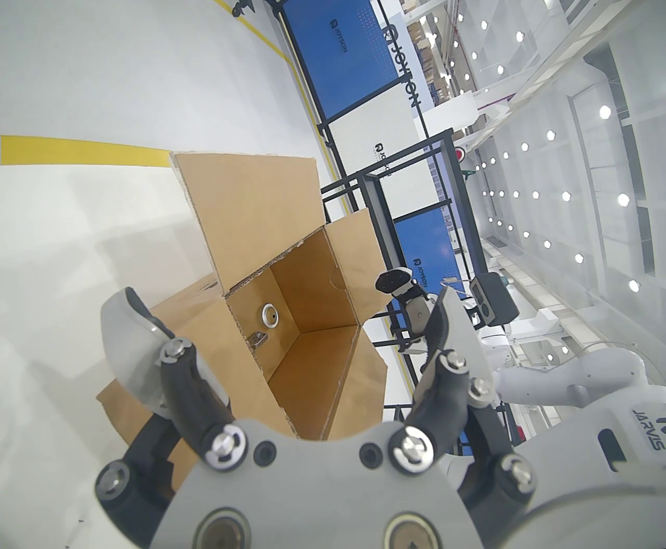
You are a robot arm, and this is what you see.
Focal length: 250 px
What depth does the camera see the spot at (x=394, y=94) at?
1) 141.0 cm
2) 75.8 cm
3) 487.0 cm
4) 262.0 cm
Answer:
4)
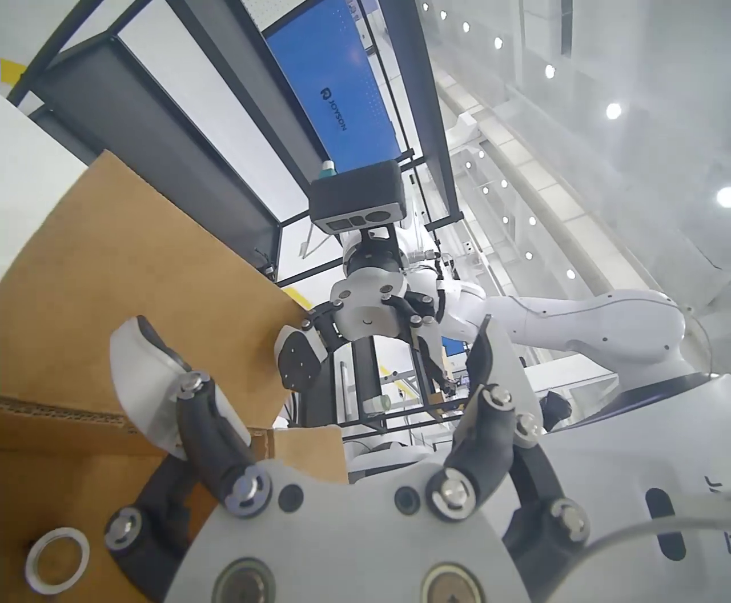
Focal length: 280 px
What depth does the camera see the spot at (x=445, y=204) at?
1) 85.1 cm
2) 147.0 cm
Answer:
1)
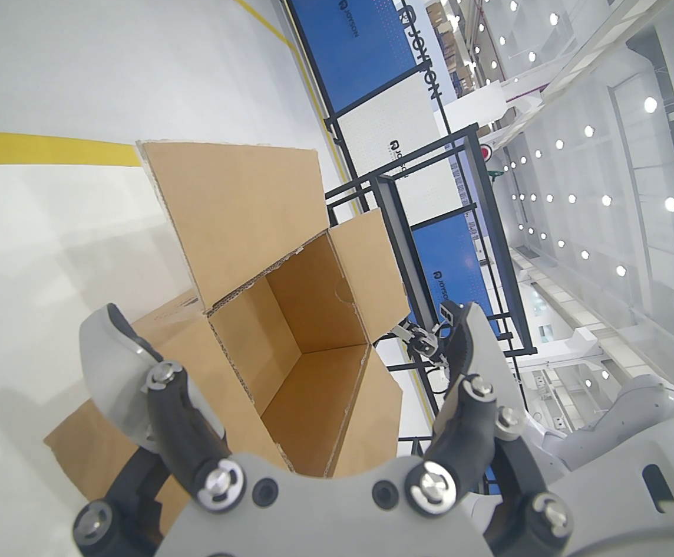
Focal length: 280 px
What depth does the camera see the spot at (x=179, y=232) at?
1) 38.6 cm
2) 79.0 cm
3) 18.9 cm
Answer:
3)
